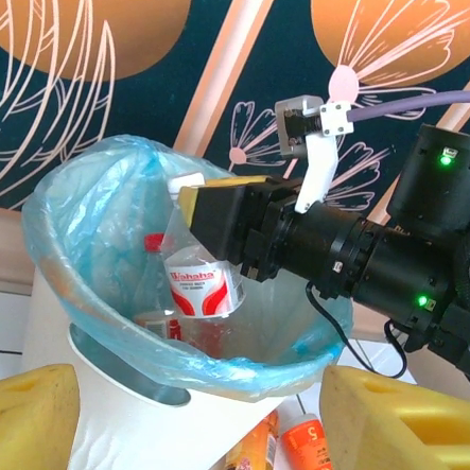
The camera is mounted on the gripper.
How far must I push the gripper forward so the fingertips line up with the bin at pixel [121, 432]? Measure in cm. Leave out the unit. 13.2
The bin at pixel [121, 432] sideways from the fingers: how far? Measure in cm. 5.3 to the left
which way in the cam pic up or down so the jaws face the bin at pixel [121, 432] down
